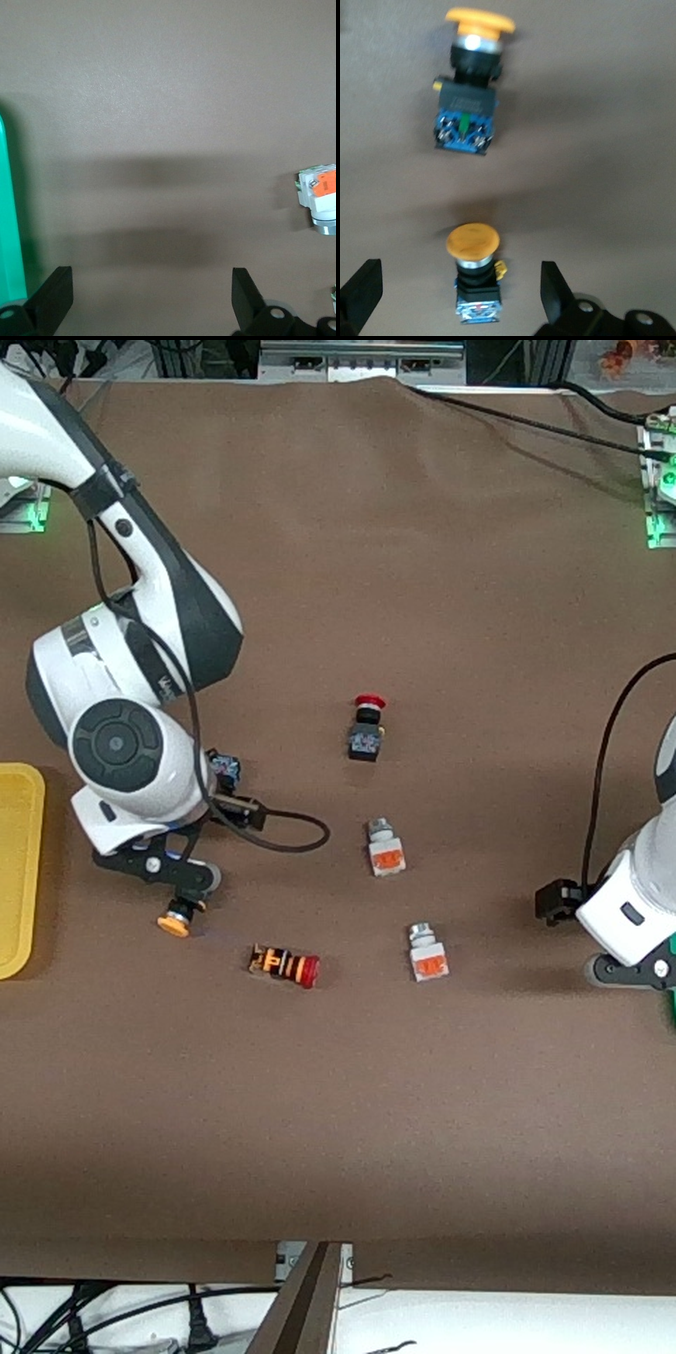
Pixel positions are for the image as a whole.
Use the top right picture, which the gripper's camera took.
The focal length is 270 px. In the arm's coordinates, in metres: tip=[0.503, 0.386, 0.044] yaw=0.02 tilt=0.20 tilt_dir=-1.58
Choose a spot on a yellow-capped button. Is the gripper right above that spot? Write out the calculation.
Yellow-capped button: at (474, 269)
Where the gripper would land: (467, 238)
Offset right in the picture ≈ 0.005 m
Offset up in the picture ≈ -0.022 m
Picture right, in the arm's axes = (cos(yaw), sin(yaw)) = (cos(0.02), sin(0.02)) = (1.000, 0.020)
Picture up, in the arm's axes = (-sin(yaw), cos(yaw)) = (-0.020, 1.000)
Move = offset right × picture right + offset up × picture up = 0.005 × (1.000, 0.020) + (-0.022) × (-0.020, 1.000) = (0.005, -0.022) m
Target = tip + move = (0.503, 0.386) + (0.005, -0.022) = (0.508, 0.364) m
Distance to move = √(0.005² + (-0.022)²) = 0.023 m
Lined up (within 0.02 m)? 0.023 ≥ 0.02, so no
